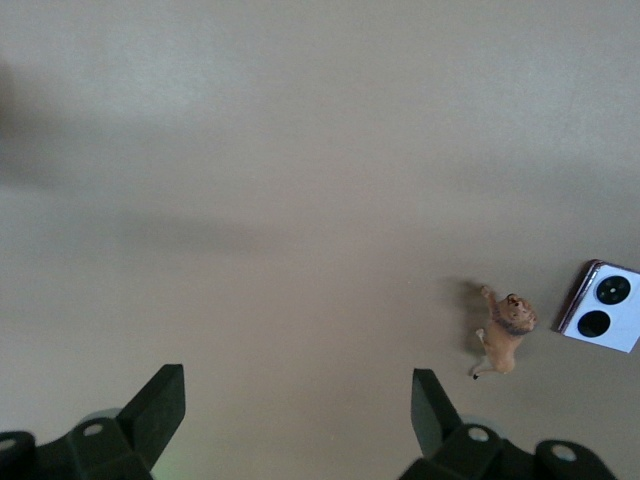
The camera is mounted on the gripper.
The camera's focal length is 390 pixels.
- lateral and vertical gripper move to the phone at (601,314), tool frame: right: 29.2 cm; down: 2.8 cm
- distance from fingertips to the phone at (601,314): 36.9 cm
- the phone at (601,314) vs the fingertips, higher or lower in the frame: higher
